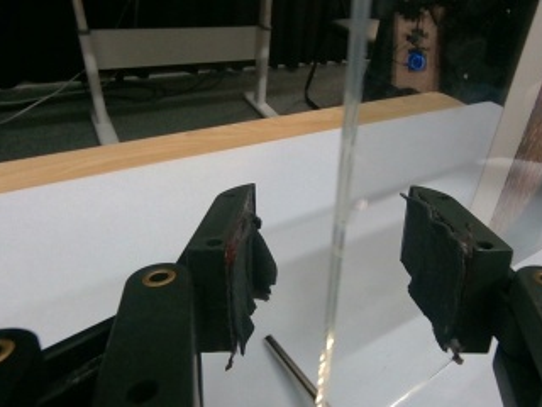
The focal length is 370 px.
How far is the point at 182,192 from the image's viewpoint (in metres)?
0.33

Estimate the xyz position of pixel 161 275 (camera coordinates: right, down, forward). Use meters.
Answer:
(-0.023, 0.015, 0.079)

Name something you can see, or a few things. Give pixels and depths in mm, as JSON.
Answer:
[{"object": "pin", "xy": [292, 365], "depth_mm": 206}]

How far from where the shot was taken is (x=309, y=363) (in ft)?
0.69

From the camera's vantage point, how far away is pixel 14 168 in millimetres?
362

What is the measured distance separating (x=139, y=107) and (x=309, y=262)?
1771 mm

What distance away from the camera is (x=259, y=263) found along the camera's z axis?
0.10 metres

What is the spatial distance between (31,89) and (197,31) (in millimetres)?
854

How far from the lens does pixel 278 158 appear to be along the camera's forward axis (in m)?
0.39

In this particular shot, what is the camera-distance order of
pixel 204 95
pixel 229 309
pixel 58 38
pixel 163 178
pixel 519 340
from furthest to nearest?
1. pixel 204 95
2. pixel 58 38
3. pixel 163 178
4. pixel 229 309
5. pixel 519 340

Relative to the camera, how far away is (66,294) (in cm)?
23.8

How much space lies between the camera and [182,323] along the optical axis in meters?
0.07

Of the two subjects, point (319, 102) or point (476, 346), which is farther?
point (319, 102)

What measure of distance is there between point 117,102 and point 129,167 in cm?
165.2

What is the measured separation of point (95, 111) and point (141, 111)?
21.4 cm

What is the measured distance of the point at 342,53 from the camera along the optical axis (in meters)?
2.57

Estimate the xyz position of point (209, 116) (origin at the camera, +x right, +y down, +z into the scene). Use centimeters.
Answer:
(-30.0, -43.1, 184.2)

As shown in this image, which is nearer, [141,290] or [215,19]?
[141,290]
